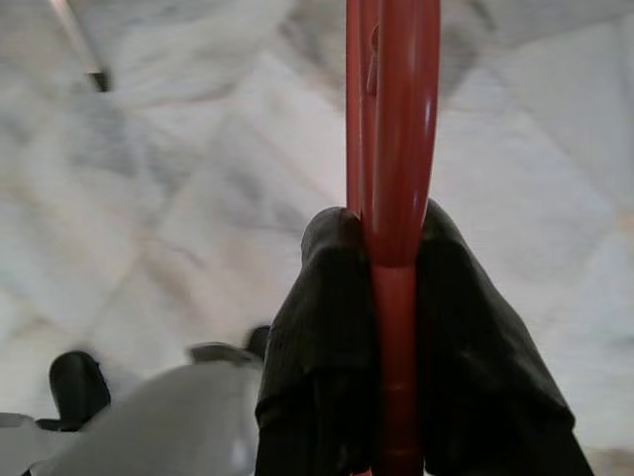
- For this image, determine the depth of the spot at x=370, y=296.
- Approximately 6.1cm.
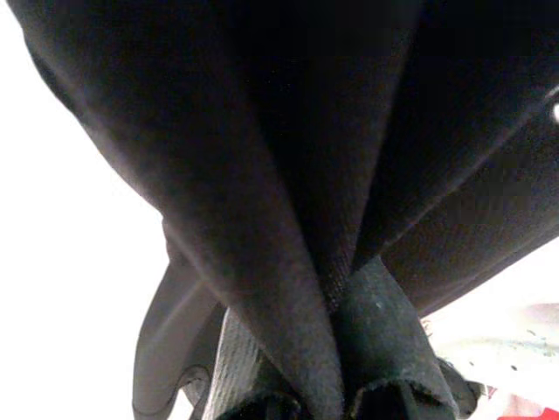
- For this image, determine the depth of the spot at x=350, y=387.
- Approximately 5.6cm.
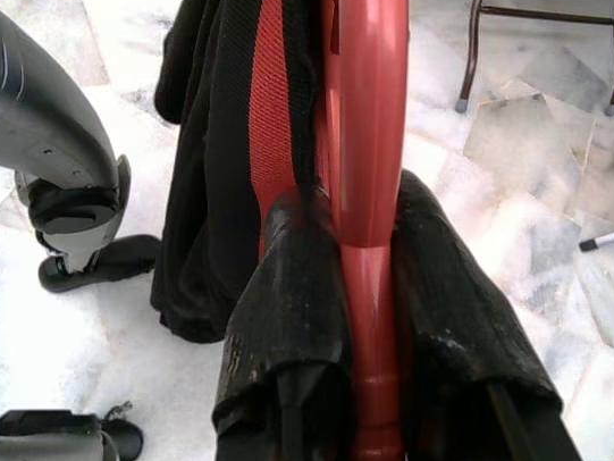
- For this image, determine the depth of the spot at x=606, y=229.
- Approximately 104.7cm.
